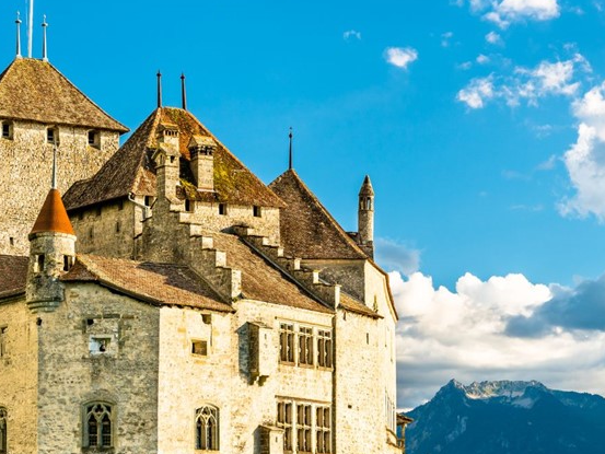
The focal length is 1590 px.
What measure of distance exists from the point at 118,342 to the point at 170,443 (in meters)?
4.68

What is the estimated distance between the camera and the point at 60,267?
6661cm

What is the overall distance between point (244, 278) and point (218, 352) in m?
4.47

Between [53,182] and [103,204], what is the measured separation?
3121mm

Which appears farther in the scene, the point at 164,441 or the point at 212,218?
the point at 212,218

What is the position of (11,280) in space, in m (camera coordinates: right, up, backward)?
(-14.35, -2.65, -77.81)

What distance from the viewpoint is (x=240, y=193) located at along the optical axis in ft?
262

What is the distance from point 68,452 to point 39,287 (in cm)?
701

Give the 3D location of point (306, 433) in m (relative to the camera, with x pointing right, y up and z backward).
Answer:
(0.19, -9.28, -71.49)

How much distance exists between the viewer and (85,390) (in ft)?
216

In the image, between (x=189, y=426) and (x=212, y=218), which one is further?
(x=212, y=218)

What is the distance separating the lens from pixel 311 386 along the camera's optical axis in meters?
72.1

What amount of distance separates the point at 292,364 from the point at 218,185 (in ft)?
40.9

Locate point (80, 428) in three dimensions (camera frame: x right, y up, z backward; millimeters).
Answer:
(-9225, -8374, -65710)

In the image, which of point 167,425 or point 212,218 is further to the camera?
point 212,218

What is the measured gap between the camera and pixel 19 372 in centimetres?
6791

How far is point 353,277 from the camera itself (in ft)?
263

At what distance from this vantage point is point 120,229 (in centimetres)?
7679

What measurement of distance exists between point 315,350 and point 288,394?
9.36ft

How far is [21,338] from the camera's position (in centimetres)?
6805

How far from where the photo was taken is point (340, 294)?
7606cm
